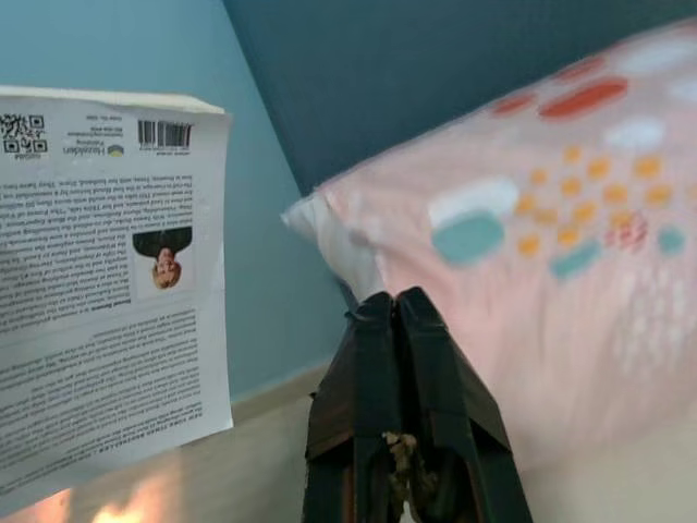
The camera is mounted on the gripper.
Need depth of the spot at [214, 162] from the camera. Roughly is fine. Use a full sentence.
Along the camera's viewing axis, the spot at [214, 162] is 24 cm out.

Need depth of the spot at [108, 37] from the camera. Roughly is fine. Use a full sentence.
Along the camera's viewing axis, the spot at [108, 37] is 53 cm out.

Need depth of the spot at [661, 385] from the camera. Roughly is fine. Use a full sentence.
Along the camera's viewing axis, the spot at [661, 385] is 29 cm out.

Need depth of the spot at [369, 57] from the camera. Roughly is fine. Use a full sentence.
Along the camera's viewing axis, the spot at [369, 57] is 54 cm out.

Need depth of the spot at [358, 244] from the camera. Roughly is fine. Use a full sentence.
Along the camera's viewing axis, the spot at [358, 244] is 42 cm out.

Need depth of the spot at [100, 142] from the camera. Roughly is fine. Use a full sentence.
Along the camera's viewing axis, the spot at [100, 142] is 20 cm out.

